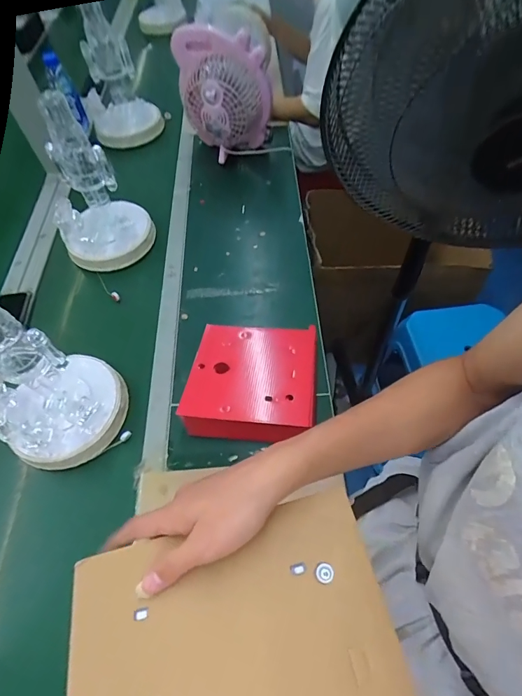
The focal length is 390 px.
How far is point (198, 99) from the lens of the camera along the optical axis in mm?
1082

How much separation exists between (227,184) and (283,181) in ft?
0.546

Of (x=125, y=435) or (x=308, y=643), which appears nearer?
(x=308, y=643)

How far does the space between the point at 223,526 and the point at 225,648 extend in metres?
0.084

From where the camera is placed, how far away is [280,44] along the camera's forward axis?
1.918m

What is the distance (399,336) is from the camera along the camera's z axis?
1185mm

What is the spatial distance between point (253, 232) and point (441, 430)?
0.784 m

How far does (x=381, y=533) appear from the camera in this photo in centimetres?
47.6

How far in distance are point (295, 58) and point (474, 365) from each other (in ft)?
6.916

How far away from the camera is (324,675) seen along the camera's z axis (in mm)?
272

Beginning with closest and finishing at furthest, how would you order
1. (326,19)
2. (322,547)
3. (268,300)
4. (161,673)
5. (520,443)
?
(520,443), (161,673), (322,547), (268,300), (326,19)

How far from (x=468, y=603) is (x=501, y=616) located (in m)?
0.030

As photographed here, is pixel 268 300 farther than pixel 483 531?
Yes

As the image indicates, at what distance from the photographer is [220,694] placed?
25.9 centimetres

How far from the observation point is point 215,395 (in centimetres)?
69.9

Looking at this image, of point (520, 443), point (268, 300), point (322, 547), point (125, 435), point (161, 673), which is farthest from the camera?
point (268, 300)

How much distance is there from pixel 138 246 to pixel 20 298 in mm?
303

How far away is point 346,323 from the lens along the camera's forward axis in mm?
1258

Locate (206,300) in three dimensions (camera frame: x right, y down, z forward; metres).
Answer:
(-0.124, -0.109, 0.898)

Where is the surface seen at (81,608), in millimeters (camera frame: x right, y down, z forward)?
(-128, 186, 281)

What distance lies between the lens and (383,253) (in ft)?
5.116

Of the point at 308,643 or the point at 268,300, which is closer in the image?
the point at 308,643

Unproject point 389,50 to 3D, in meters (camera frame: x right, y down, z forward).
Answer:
(0.105, -0.243, 0.322)
